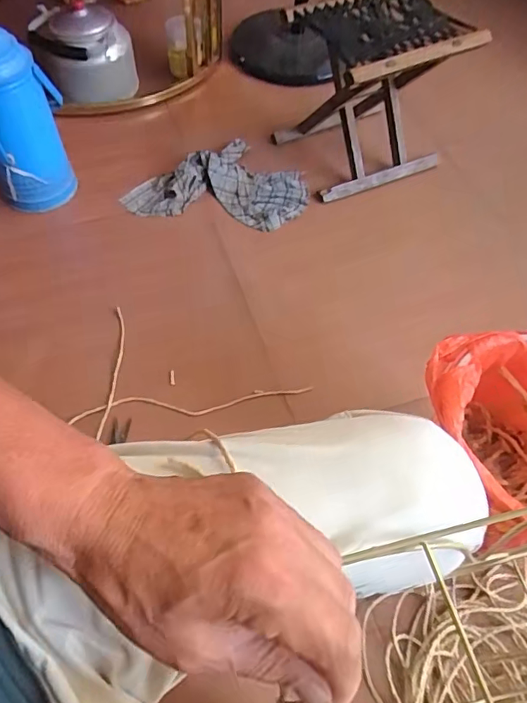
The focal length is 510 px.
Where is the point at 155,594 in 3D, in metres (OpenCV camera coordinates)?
(-0.045, 0.101, 0.211)

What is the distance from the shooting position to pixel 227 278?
0.973 m

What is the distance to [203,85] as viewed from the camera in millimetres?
1310

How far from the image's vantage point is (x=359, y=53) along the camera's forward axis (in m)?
0.964

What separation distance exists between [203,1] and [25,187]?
853mm

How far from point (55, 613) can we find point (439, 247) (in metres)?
1.006

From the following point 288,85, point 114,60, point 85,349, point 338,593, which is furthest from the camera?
point 288,85

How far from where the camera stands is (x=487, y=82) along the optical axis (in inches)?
57.56

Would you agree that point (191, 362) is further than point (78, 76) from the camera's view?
No

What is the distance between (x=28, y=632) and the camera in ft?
0.920

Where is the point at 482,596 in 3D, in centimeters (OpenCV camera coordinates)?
(30.0, 33.7, 71.2)

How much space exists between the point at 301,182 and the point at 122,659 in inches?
40.35

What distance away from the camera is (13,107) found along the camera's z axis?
888 millimetres

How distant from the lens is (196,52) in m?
1.350

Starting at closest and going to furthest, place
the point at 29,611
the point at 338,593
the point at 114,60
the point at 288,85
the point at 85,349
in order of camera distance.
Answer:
the point at 338,593
the point at 29,611
the point at 85,349
the point at 114,60
the point at 288,85

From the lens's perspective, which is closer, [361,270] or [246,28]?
[361,270]

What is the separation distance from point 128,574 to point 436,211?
3.550 ft

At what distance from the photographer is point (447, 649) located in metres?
0.670

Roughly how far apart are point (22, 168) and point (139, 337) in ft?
1.394

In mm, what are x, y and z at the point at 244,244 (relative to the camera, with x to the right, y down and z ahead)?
(-41, -221, 1034)

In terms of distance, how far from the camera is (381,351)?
945mm

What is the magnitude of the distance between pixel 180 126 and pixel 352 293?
2.154ft

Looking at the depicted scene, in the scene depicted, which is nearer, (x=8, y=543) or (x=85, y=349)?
(x=8, y=543)
